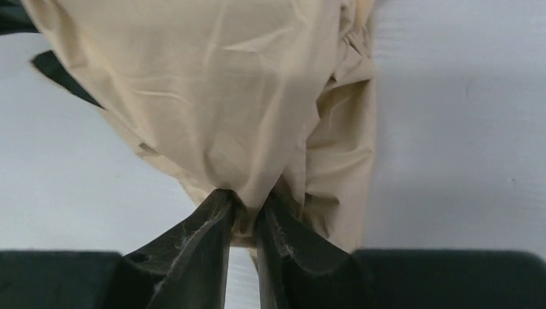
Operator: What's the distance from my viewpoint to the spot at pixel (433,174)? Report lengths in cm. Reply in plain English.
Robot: The spot at pixel (433,174) appears at a camera distance of 14.0 cm.
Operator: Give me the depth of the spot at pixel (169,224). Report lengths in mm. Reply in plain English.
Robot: Relative to the camera, the spot at pixel (169,224) sits at a depth of 180 mm.
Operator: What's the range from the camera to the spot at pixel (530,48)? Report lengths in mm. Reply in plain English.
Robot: The distance from the camera to the spot at pixel (530,48) is 123 mm.
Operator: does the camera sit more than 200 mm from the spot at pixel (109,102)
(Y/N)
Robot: N
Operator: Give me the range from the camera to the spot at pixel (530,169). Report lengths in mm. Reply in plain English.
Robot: From where the picture was taken, the spot at pixel (530,169) is about 131 mm away.
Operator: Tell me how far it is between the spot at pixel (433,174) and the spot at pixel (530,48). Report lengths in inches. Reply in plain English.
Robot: The distance of the spot at pixel (433,174) from the spot at pixel (530,48) is about 2.2 in.
